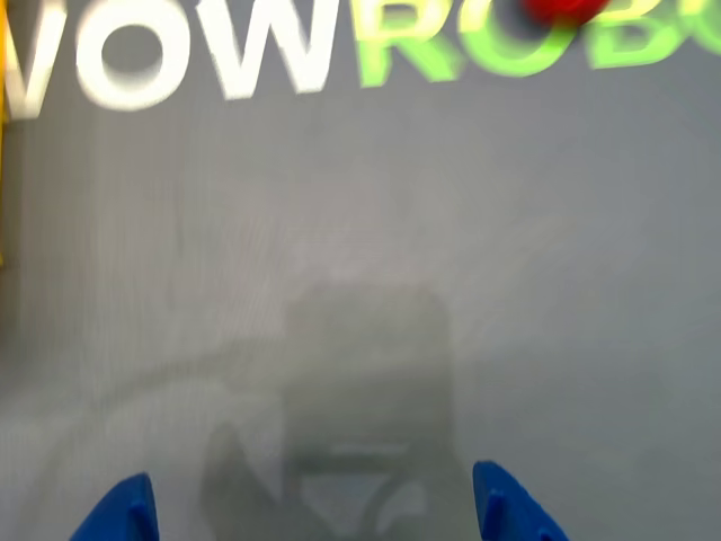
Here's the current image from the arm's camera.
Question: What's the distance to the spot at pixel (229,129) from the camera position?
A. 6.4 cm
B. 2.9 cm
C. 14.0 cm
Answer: C

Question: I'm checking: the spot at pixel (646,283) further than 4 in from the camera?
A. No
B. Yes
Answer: B

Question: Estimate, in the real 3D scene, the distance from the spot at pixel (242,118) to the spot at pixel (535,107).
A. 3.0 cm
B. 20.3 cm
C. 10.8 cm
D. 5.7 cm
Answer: C

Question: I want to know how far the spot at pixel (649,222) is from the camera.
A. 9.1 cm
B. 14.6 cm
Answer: B

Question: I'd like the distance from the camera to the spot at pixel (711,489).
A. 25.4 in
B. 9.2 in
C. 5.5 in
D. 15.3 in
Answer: C

